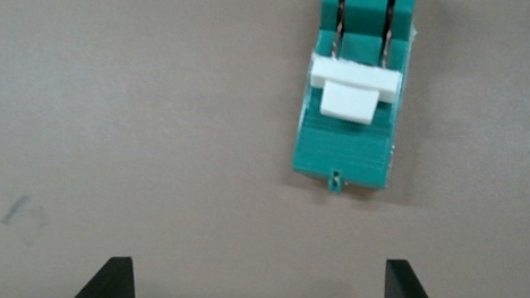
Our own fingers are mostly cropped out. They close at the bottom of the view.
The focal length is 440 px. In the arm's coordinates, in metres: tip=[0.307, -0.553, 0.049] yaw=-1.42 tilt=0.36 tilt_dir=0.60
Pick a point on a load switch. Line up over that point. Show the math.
Load switch: pixel (345, 146)
Where the gripper would land: (285, 269)
Gap right in the picture ≈ 0.034 m
Gap up in the picture ≈ 0.057 m
Picture right, in the arm's axes = (cos(yaw), sin(yaw)) = (cos(-1.42), sin(-1.42)) = (0.150, -0.989)
Picture up, in the arm's axes = (-sin(yaw), cos(yaw)) = (0.989, 0.150)
Move = gap right · picture right + gap up · picture up = 0.034 · (0.150, -0.989) + 0.057 · (0.989, 0.150) = (0.061, -0.025) m
Goal = tip + move = (0.307, -0.553) + (0.061, -0.025) = (0.368, -0.578) m
Distance to move = √(0.061² + (-0.025)²) = 0.066 m
Already lined up (within 0.02 m)? 0.066 ≥ 0.02, so no
